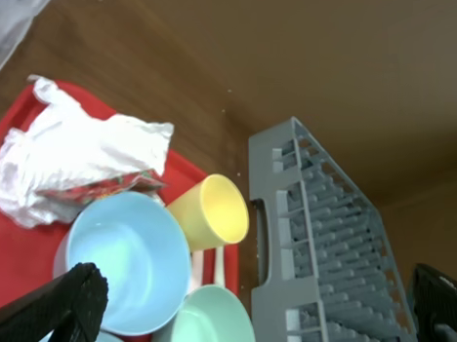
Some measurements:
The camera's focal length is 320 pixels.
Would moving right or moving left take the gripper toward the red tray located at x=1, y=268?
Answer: Left
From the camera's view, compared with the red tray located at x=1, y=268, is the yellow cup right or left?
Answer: Right
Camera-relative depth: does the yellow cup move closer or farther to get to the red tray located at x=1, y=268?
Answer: Closer
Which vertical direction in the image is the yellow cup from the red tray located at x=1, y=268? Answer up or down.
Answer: Up
